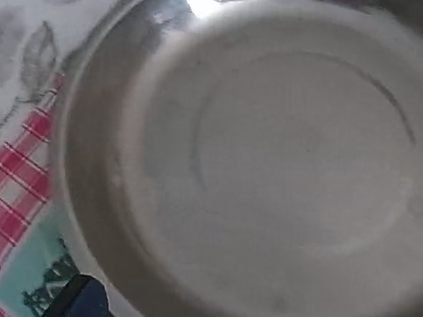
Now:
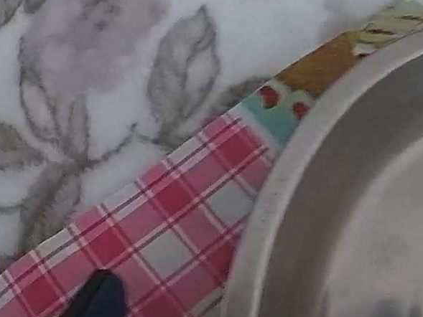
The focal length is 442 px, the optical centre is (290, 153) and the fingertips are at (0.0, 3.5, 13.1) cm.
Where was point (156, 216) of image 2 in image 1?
[35, 138]
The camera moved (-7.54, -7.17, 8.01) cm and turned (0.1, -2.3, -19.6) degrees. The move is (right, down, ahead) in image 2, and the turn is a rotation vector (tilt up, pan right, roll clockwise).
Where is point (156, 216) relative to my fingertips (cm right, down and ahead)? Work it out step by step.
Match in image 1: (35, 138)
Lens distortion: too large to triangulate
Estimated depth ≈ 13.2 cm
Right of the camera ≈ -4.2 cm
Down from the camera ≈ 2.0 cm
From the fingertips = (right, down, depth) - fingertips = (-4.2, 2.0, 13.2) - (0.0, 3.5, 13.1) = (-4.2, -1.5, 0.1) cm
Is that point where the fingertips would close? maybe
